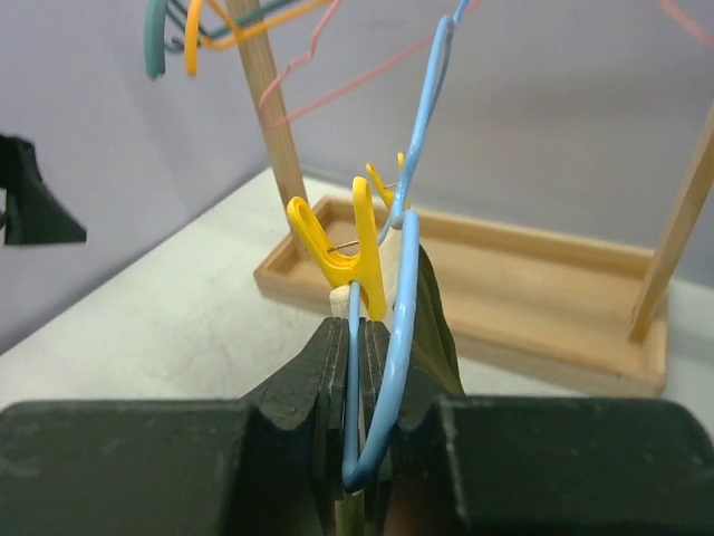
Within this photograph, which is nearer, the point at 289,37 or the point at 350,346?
the point at 350,346

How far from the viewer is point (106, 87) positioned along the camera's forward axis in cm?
73.4

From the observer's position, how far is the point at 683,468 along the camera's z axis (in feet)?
0.100

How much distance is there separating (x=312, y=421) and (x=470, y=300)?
2.016ft

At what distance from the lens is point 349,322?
0.134 metres

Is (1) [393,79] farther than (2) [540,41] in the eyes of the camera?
Yes

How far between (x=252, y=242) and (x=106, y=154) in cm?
29.5

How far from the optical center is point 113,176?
0.788 metres

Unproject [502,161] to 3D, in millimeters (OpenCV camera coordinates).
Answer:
(250, -177, 740)

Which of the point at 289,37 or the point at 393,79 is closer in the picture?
the point at 393,79

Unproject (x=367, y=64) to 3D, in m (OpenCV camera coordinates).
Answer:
(0.023, -0.358, 0.775)

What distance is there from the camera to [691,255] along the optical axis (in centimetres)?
65.3

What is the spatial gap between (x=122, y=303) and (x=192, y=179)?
0.299 m

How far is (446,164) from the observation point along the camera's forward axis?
0.813 m

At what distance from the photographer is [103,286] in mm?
816

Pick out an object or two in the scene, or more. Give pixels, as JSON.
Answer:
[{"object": "underwear", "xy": [433, 324]}, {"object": "blue hanger", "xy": [420, 145]}, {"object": "yellow clip", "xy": [364, 255]}]

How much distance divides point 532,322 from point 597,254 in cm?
15.5

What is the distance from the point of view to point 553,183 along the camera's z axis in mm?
711
